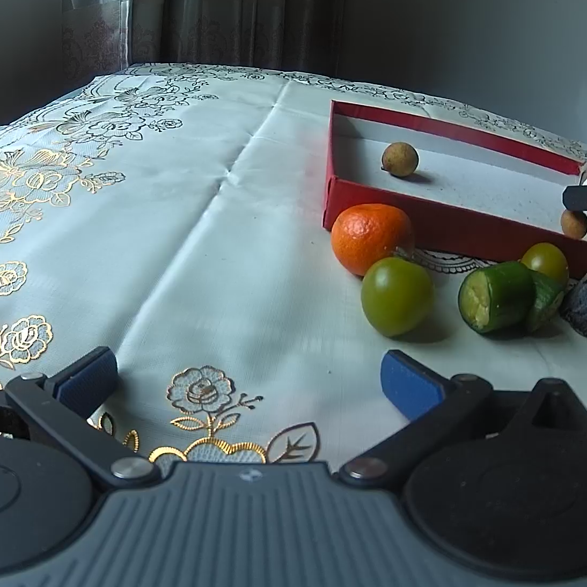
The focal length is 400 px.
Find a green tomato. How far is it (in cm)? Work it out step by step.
Position in the image: (396, 295)
Edges: (368, 321), (422, 267)
Size in the image = sqrt((422 - 368)^2 + (321 - 267)^2) = 76 px
Actual size ≈ 3.4 cm
Depth = focal length * actual size / size in the image = 400 * 3.4 / 76 = 17.9 cm
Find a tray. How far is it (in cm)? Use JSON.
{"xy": [483, 193], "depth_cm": 30.3}
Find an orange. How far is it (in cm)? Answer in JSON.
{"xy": [369, 233], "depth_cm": 18.9}
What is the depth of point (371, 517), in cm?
4.8
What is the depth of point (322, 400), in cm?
14.3
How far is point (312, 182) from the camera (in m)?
0.29
